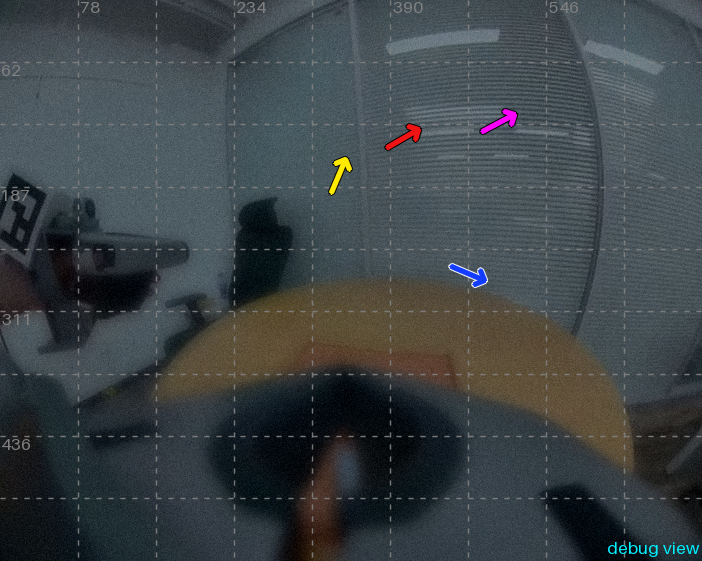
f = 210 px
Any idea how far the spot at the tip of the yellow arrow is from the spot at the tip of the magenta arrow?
815 mm
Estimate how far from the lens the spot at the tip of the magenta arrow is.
580 mm
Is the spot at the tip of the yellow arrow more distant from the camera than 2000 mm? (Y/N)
N
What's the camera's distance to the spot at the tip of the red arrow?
775 mm
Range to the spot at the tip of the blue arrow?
870 mm
